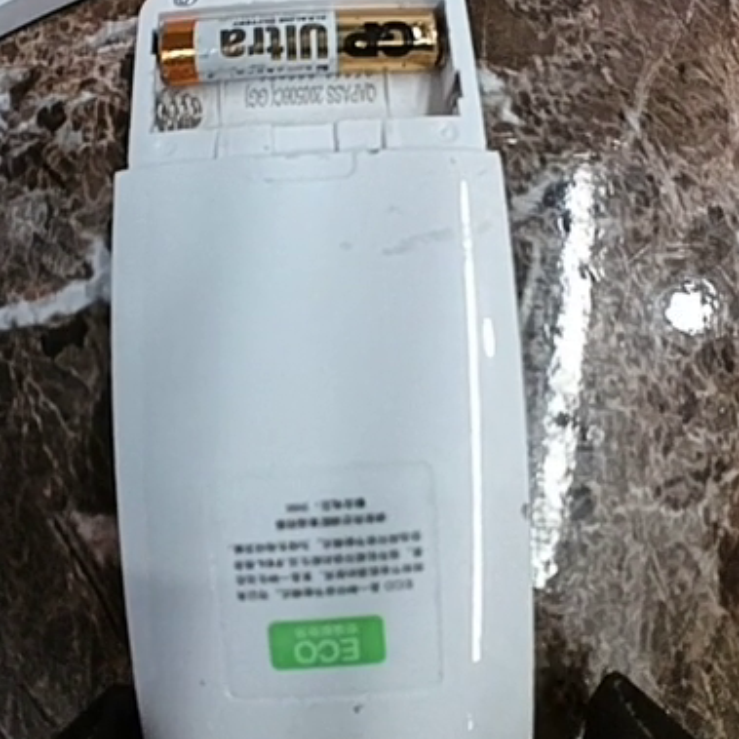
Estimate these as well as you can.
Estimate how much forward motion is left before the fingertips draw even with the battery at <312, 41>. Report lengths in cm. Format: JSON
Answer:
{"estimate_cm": 4.2}
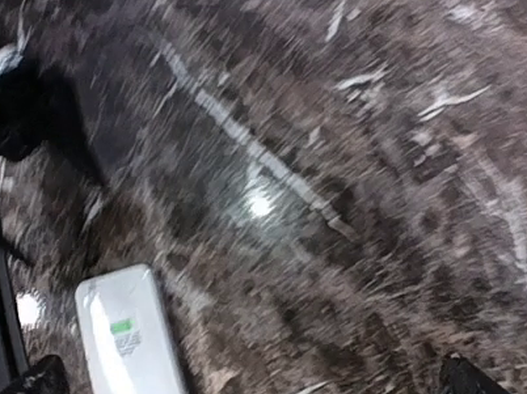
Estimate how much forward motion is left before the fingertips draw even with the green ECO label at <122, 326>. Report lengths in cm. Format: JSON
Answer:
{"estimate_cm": 12.7}
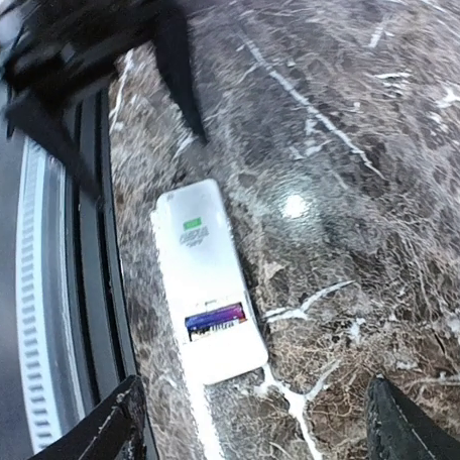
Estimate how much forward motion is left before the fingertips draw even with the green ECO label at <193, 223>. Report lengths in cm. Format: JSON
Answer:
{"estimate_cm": 18.2}
